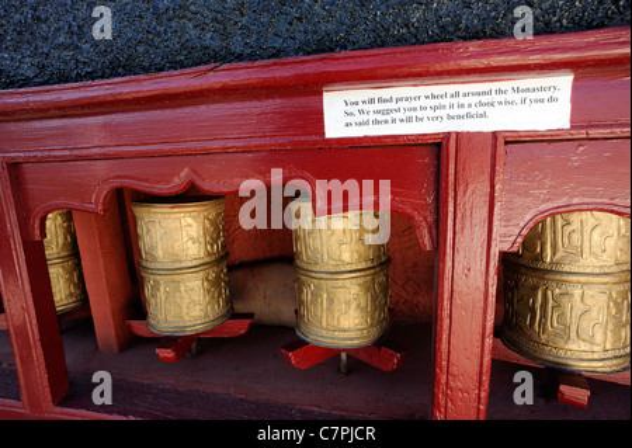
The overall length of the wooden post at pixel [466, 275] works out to 30 centimeters.
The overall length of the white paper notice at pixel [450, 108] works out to 24 centimeters.
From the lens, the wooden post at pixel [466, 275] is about 47 centimeters away.
